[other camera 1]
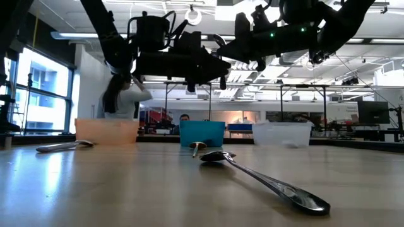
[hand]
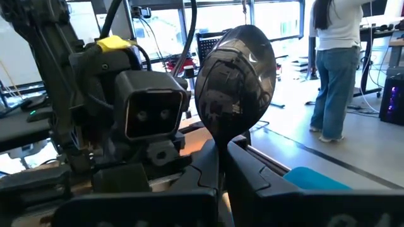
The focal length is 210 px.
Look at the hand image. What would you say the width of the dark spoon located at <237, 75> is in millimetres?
~47mm.
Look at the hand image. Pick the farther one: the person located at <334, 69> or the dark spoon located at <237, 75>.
The person.
